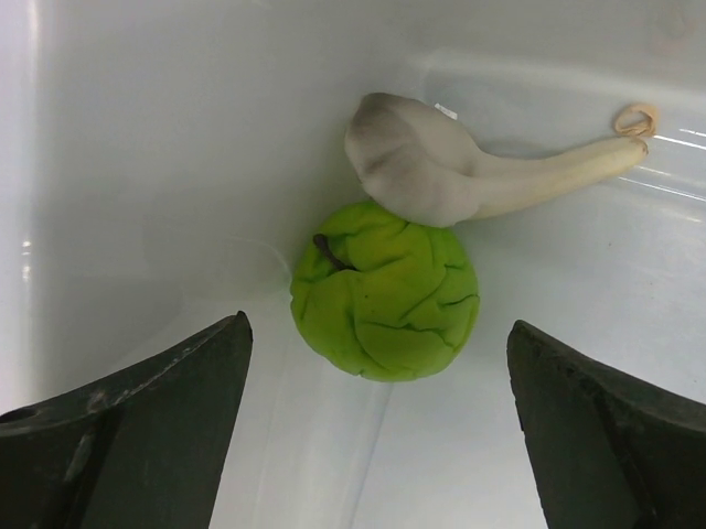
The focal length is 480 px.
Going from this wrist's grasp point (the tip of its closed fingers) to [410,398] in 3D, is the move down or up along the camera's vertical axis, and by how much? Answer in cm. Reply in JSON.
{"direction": "down", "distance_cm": 4.6}

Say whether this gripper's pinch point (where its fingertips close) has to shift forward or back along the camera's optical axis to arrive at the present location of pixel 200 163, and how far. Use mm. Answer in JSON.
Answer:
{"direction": "back", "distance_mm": 24}

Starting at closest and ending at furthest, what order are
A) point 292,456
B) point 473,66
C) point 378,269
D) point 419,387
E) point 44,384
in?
1. point 44,384
2. point 378,269
3. point 473,66
4. point 419,387
5. point 292,456

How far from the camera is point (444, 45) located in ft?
0.62

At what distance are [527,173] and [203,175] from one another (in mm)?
116

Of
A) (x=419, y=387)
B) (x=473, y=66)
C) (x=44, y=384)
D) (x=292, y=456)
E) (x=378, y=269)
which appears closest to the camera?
(x=44, y=384)

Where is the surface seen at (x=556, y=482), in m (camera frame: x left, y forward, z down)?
(-0.046, 0.103, 0.049)

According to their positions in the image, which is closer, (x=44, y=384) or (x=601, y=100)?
(x=44, y=384)

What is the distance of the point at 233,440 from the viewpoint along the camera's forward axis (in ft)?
0.66

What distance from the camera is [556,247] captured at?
0.622ft

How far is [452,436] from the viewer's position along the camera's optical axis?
0.745ft

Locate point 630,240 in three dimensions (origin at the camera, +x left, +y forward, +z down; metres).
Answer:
(-0.107, 0.177, -0.009)

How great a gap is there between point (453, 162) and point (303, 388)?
0.13m

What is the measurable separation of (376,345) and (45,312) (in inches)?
3.61

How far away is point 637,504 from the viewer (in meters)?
0.07

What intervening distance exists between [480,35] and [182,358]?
158 mm

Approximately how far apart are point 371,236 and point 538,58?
0.10 metres

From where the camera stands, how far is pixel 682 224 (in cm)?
16.8

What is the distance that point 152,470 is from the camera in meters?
0.09

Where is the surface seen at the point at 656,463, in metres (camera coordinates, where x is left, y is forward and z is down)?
(-0.043, 0.064, 0.028)

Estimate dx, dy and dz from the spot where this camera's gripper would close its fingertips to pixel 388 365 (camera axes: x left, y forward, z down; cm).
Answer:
(-0.5, 1.1, 1.4)

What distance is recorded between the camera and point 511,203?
0.18 metres

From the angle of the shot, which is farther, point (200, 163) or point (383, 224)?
point (383, 224)

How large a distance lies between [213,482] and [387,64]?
0.15 meters

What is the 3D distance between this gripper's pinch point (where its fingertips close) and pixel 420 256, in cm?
2.8

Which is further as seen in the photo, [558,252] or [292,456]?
[292,456]

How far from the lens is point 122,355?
0.424ft
